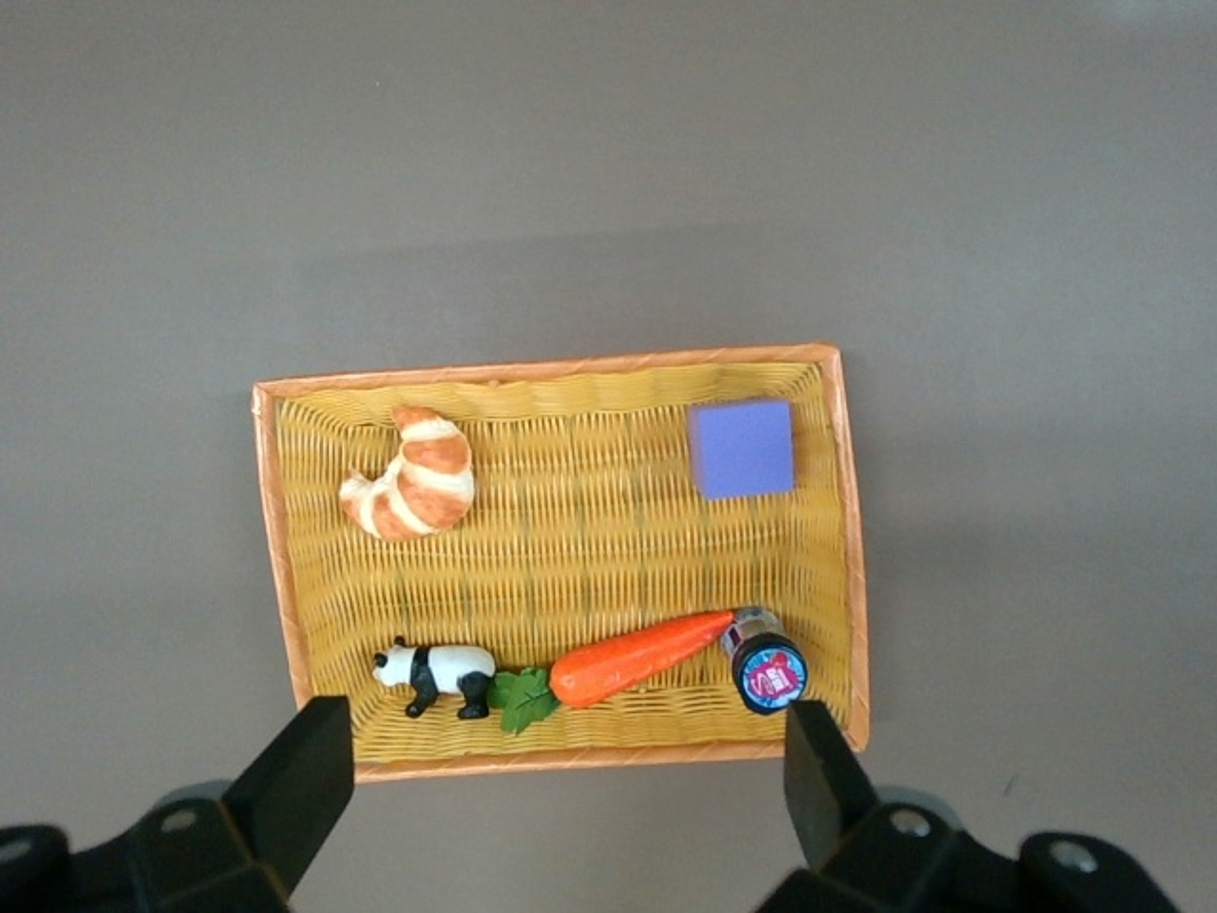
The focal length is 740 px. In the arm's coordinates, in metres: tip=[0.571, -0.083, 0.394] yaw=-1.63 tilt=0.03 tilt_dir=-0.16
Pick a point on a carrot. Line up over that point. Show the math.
Carrot: pixel (598, 670)
Spot straight below the gripper: (600, 518)
Offset right in the picture ~ -0.004 m
Offset up in the picture ~ -0.108 m
Picture right, in the arm's axes = (cos(yaw), sin(yaw)) = (cos(-1.63), sin(-1.63)) = (-0.059, -0.998)
Picture up, in the arm's axes = (-sin(yaw), cos(yaw)) = (0.998, -0.059)
Move = offset right * picture right + offset up * picture up = -0.004 * (-0.059, -0.998) + (-0.108) * (0.998, -0.059) = (-0.108, 0.010) m
New position = tip + move = (0.571, -0.083) + (-0.108, 0.010) = (0.463, -0.073) m
Length of the move = sqrt((-0.108)**2 + 0.010**2) = 0.108 m
Lined up already (within 0.02 m)? 0.108 >= 0.02, so no
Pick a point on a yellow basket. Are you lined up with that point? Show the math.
Yellow basket: pixel (590, 541)
Spot straight below the gripper: (600, 518)
Offset right in the picture ~ -0.008 m
Offset up in the picture ~ -0.018 m
Picture right, in the arm's axes = (cos(yaw), sin(yaw)) = (cos(-1.63), sin(-1.63)) = (-0.059, -0.998)
Picture up, in the arm's axes = (-sin(yaw), cos(yaw)) = (0.998, -0.059)
Move = offset right * picture right + offset up * picture up = -0.008 * (-0.059, -0.998) + (-0.018) * (0.998, -0.059) = (-0.017, 0.009) m
New position = tip + move = (0.571, -0.083) + (-0.017, 0.009) = (0.554, -0.074) m
Length of the move = sqrt((-0.017)**2 + 0.009**2) = 0.019 m
Lined up (within 0.02 m)? 0.019 < 0.02, so yes
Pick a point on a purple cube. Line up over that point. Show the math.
Purple cube: pixel (742, 442)
Spot straight below the gripper: (600, 518)
Offset right in the picture ~ 0.096 m
Offset up in the picture ~ 0.057 m
Picture right, in the arm's axes = (cos(yaw), sin(yaw)) = (cos(-1.63), sin(-1.63)) = (-0.059, -0.998)
Picture up, in the arm's axes = (-sin(yaw), cos(yaw)) = (0.998, -0.059)
Move = offset right * picture right + offset up * picture up = 0.096 * (-0.059, -0.998) + 0.057 * (0.998, -0.059) = (0.051, -0.099) m
New position = tip + move = (0.571, -0.083) + (0.051, -0.099) = (0.622, -0.182) m
Length of the move = sqrt(0.051**2 + (-0.099)**2) = 0.111 m
Lined up already (within 0.02 m)? 0.111 >= 0.02, so no
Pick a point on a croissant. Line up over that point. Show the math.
Croissant: pixel (421, 495)
Spot straight below the gripper: (600, 518)
Offset right in the picture ~ -0.122 m
Offset up in the picture ~ 0.024 m
Picture right, in the arm's axes = (cos(yaw), sin(yaw)) = (cos(-1.63), sin(-1.63)) = (-0.059, -0.998)
Picture up, in the arm's axes = (-sin(yaw), cos(yaw)) = (0.998, -0.059)
Move = offset right * picture right + offset up * picture up = -0.122 * (-0.059, -0.998) + 0.024 * (0.998, -0.059) = (0.031, 0.120) m
New position = tip + move = (0.571, -0.083) + (0.031, 0.120) = (0.602, 0.037) m
Length of the move = sqrt(0.031**2 + 0.120**2) = 0.124 m
Lined up already (within 0.02 m)? 0.124 >= 0.02, so no
